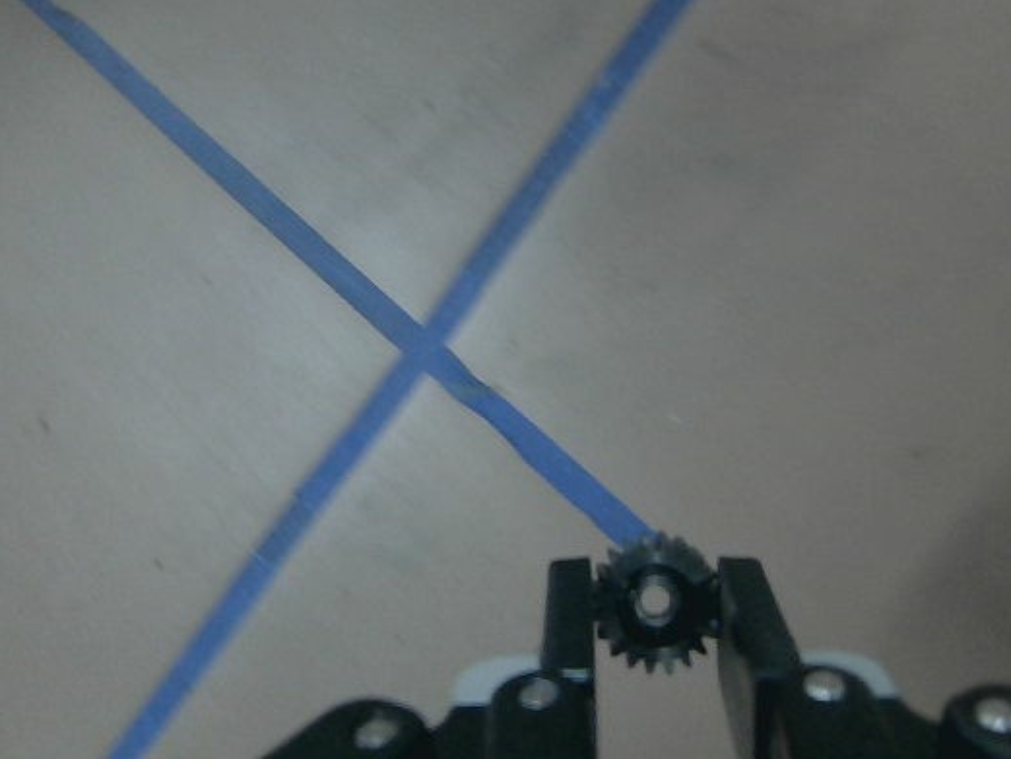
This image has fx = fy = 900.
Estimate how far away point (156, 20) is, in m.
0.306
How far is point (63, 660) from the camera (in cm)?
30.1
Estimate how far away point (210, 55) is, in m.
0.299
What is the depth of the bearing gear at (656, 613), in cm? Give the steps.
Actual size ≈ 2.0 cm
Opposite edges: (653, 535), (658, 664)
Size in pixels = √((658 - 653)² + (664 - 535)²) = 129 px
Depth = focal length · actual size / size in pixels = 900 · 2.0 / 129 = 14.0 cm
